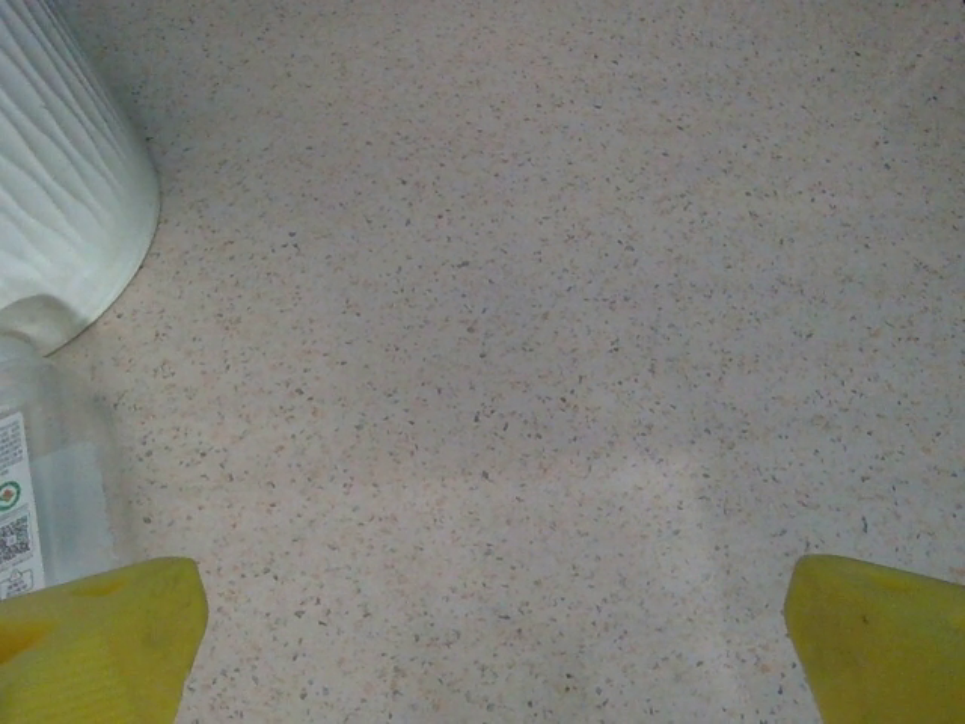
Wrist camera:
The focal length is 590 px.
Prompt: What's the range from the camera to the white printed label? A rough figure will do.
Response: 24 centimetres

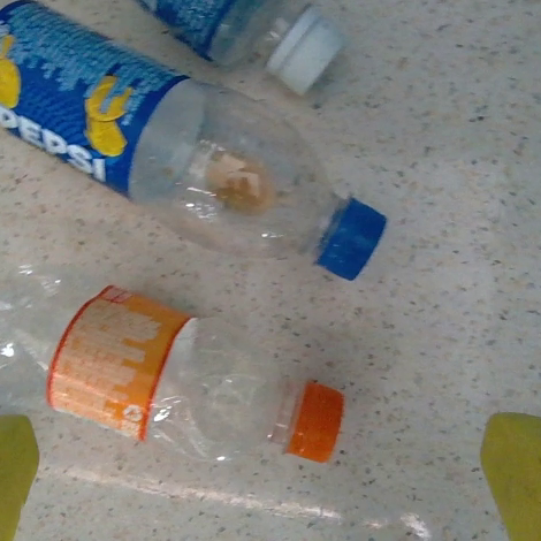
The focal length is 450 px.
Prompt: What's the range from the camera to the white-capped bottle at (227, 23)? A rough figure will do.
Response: 18 centimetres

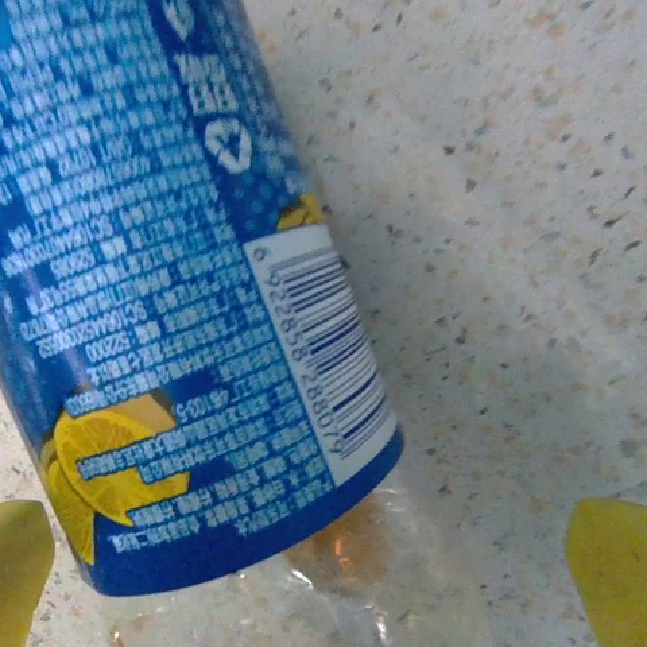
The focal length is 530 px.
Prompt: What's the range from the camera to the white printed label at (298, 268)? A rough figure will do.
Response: 7 centimetres

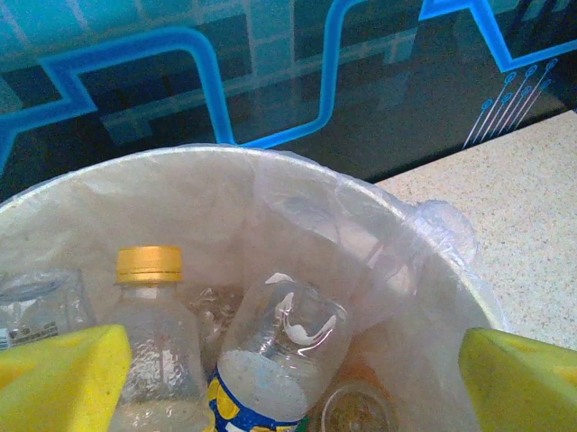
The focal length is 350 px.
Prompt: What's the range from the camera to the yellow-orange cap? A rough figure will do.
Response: 16 centimetres

